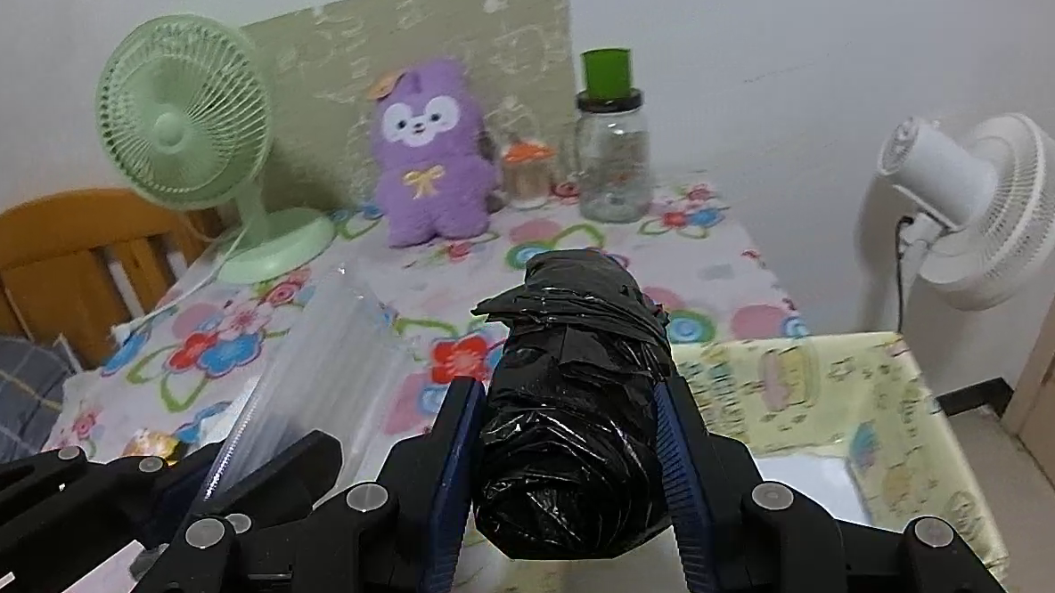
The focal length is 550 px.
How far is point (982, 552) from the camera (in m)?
0.146
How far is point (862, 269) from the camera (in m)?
0.855
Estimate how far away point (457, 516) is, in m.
0.087
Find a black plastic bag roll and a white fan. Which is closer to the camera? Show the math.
Black plastic bag roll: pixel (564, 469), depth ≈ 9.6 cm
White fan: pixel (990, 196), depth ≈ 56.2 cm
Comparison: 9.6 < 56.2
Answer: black plastic bag roll
